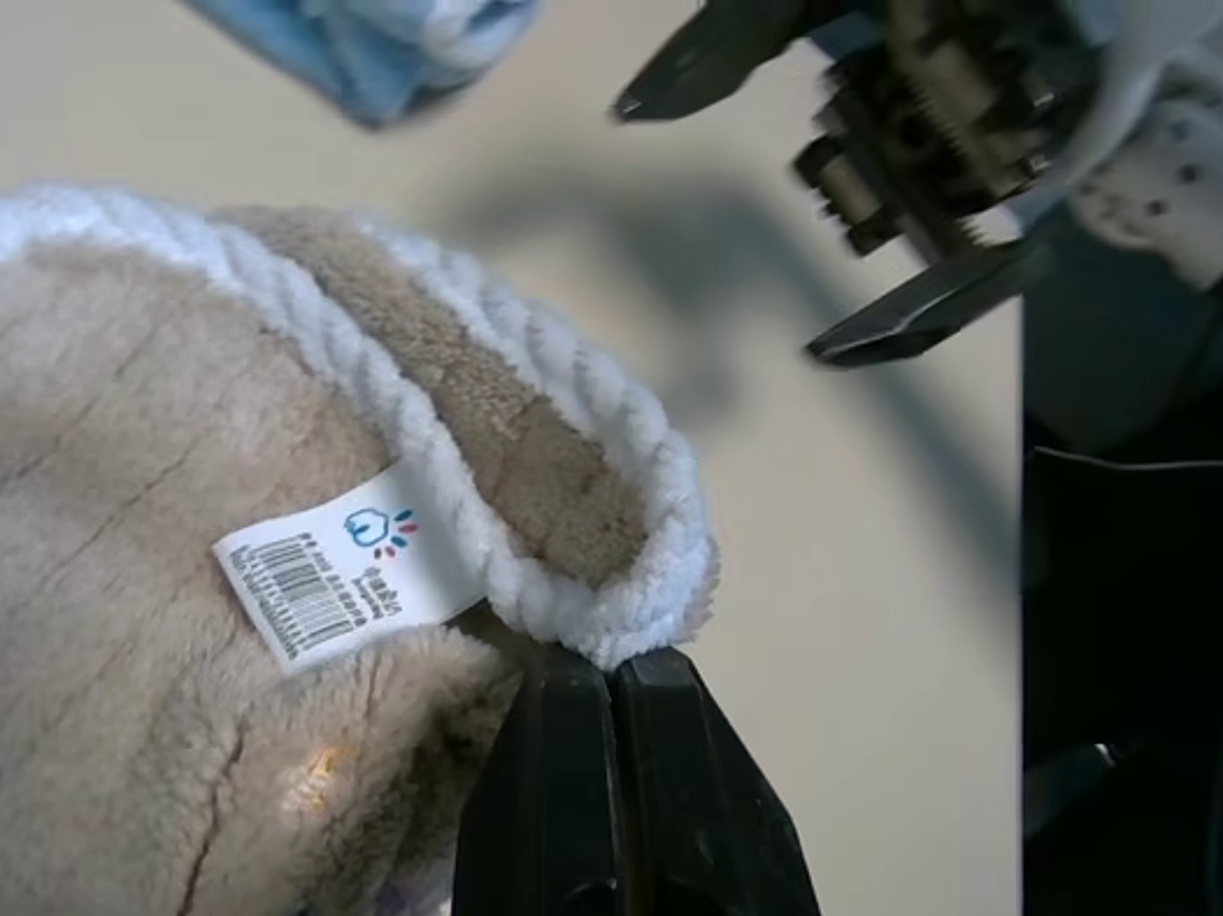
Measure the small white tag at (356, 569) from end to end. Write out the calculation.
Physical span: about 3.1 cm
Opposite edges: (249, 615), (448, 531)
Span in pixels = sqrt((448 - 249)^2 + (615 - 531)^2) = 216 px
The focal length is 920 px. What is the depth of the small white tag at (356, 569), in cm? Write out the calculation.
Depth = focal length * physical span / span in pixels = 920 * 3.1 / 216 = 13.2 cm
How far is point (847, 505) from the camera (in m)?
0.333
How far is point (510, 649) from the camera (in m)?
0.127
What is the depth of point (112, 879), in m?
0.113
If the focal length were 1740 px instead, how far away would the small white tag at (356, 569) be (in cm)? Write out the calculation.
Depth = focal length * physical span / span in pixels = 1740 * 3.1 / 216 = 25.0 cm
